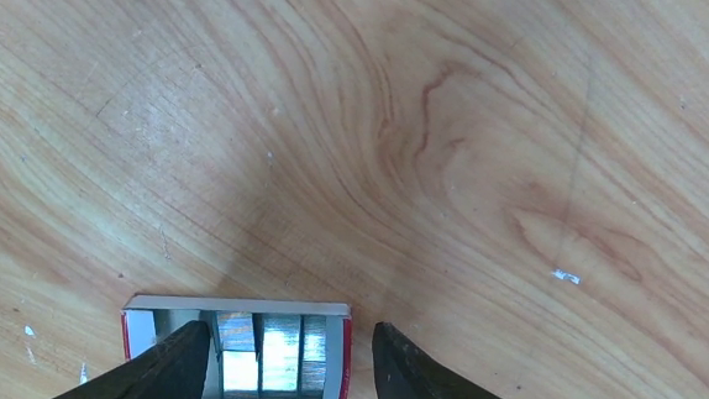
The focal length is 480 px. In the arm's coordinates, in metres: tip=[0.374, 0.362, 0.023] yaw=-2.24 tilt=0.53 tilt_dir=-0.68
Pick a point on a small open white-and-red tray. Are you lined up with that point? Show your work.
Small open white-and-red tray: at (236, 309)
Going straight down, the gripper lands at: (289, 332)
Error right in the picture ≈ -0.015 m
Error up in the picture ≈ 0.008 m
Picture right, in the arm's axes = (cos(yaw), sin(yaw)) = (cos(-2.24), sin(-2.24)) = (-0.620, -0.784)
Picture up, in the arm's axes = (-sin(yaw), cos(yaw)) = (0.784, -0.620)
Move = error right × picture right + error up × picture up = -0.015 × (-0.620, -0.784) + 0.008 × (0.784, -0.620) = (0.016, 0.007) m
Goal = tip + move = (0.374, 0.362) + (0.016, 0.007) = (0.390, 0.369) m
Length of the move = √(0.016² + 0.007²) = 0.017 m
Lined up (within 0.02 m)? 0.017 < 0.02, so yes
